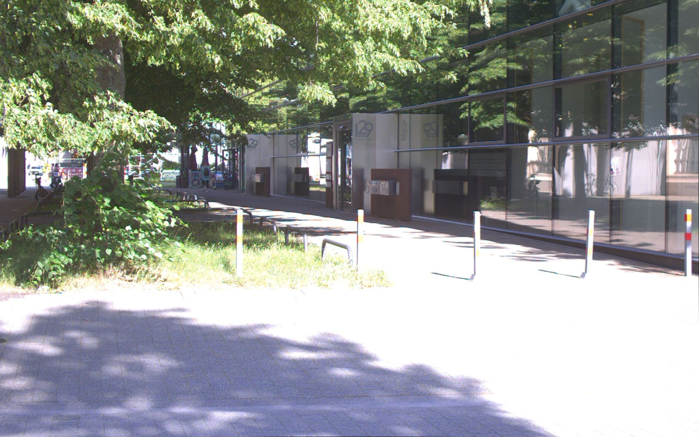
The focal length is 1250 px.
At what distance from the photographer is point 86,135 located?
1303 cm

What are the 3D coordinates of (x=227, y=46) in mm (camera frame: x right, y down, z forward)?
(-1296, -1800, 13515)

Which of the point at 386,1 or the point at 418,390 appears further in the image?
the point at 386,1

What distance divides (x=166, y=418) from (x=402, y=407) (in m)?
1.74

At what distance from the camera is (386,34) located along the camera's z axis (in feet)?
54.7

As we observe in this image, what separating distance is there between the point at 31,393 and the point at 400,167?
24762 mm

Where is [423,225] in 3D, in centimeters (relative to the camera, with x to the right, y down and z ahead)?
(170, 25, 2767)

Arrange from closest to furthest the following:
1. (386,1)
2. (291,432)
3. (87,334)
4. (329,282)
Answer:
(291,432)
(87,334)
(329,282)
(386,1)

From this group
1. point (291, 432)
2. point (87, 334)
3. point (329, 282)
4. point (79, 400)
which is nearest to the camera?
point (291, 432)

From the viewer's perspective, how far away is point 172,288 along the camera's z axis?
48.9 ft

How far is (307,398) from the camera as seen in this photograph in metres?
9.18

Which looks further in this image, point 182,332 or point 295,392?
point 182,332

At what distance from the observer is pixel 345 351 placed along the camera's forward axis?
36.3 feet

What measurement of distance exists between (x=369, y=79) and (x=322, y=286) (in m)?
3.30

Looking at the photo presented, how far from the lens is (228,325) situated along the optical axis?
12.4 meters

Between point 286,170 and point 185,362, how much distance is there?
4545 centimetres

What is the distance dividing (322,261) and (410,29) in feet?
12.3

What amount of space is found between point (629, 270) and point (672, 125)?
10.6ft

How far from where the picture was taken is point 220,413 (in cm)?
876

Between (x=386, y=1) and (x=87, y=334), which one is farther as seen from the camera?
(x=386, y=1)

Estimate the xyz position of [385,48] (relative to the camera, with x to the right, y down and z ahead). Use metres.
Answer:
(0.51, -2.21, 16.76)

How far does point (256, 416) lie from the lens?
8.49m

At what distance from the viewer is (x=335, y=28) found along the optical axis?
1663 centimetres
